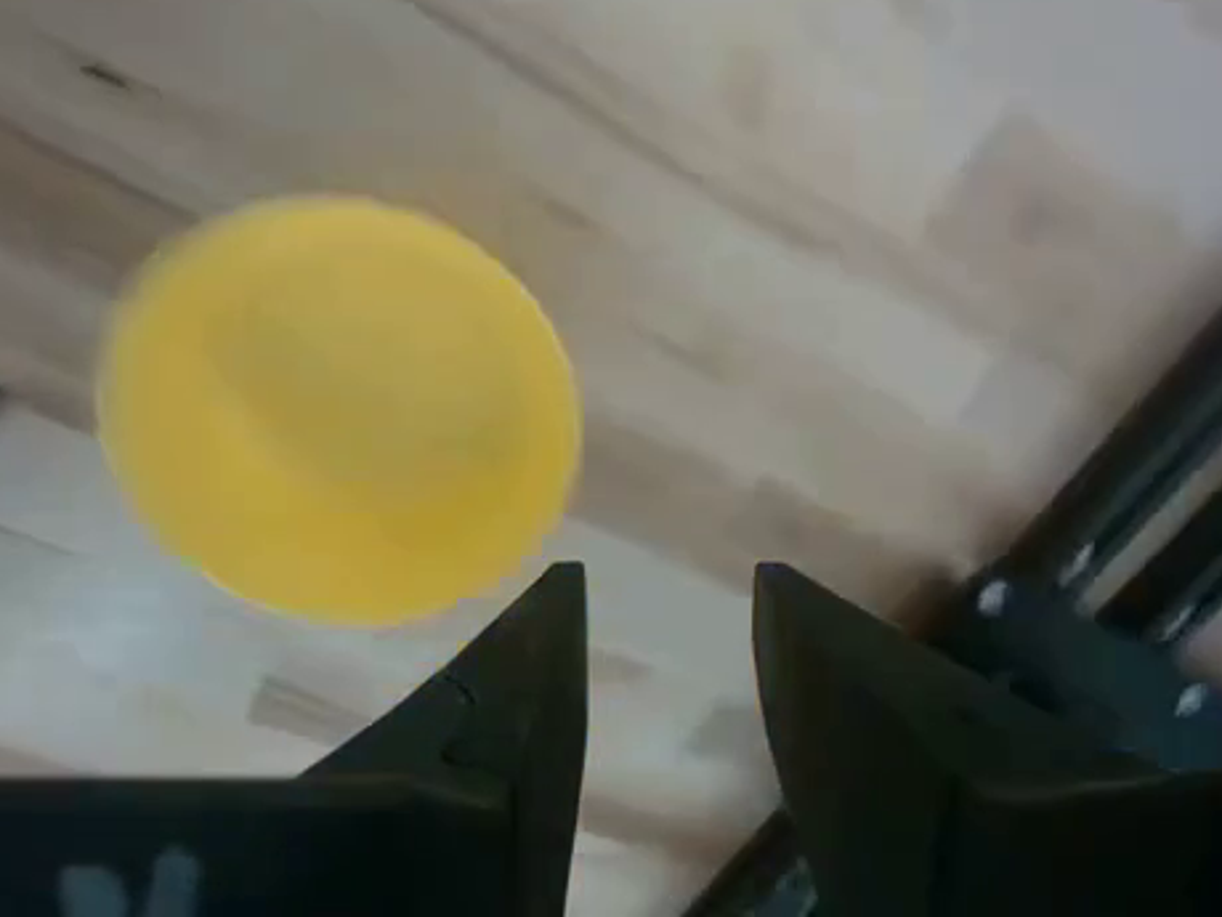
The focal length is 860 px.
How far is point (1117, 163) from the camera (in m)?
0.254
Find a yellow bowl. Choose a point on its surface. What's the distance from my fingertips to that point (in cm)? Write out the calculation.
Where the fingertips would meet: pixel (670, 590), depth ≈ 10.9 cm
Yellow bowl: pixel (338, 400), depth ≈ 26.2 cm
Ahead = object depth − fingertip depth = 26.2 − 10.9 = 15.3 cm
Right of the fingertips ≈ -8.6 cm
Down from the fingertips ≈ -3.2 cm
Distance = √(ahead² + right² + down²) = √(15.3² + (-8.6)² + (-3.2)²) = 17.8 cm
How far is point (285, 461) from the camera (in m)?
0.266
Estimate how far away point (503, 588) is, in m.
0.304
